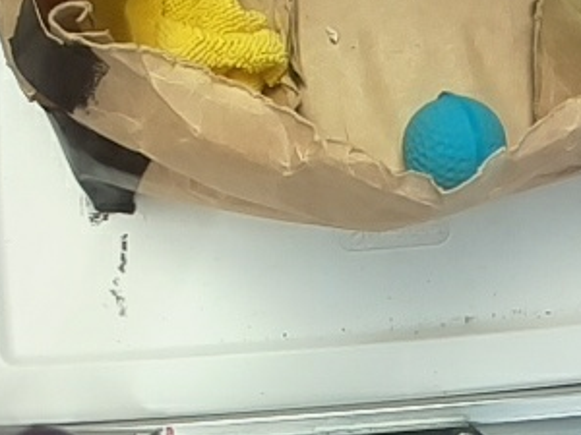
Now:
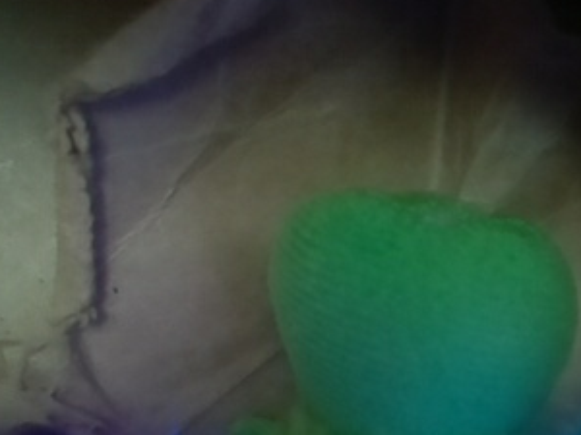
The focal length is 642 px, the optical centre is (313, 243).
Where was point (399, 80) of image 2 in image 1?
out of view
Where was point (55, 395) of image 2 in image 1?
out of view
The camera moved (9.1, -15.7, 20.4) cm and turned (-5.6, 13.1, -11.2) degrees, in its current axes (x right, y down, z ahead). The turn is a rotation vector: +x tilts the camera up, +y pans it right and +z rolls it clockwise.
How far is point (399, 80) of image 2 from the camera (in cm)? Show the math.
Match in image 1: out of view, so can't triangulate
Estimated depth: about 9.5 cm
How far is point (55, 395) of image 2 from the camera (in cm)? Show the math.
Match in image 1: out of view, so can't triangulate
Estimated depth: about 8.9 cm
